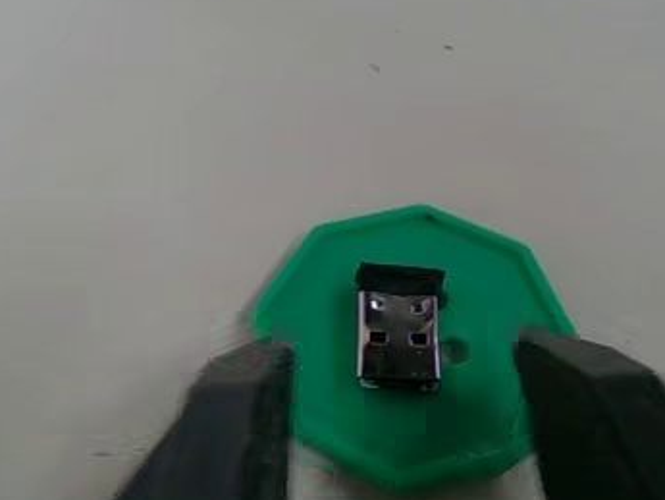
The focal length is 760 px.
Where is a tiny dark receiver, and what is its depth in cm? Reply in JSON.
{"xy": [399, 298], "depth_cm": 11.7}
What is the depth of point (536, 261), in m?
0.125
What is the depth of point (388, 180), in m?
0.145
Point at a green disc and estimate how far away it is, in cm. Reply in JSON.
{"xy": [407, 443], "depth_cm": 10.6}
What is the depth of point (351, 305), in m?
0.121
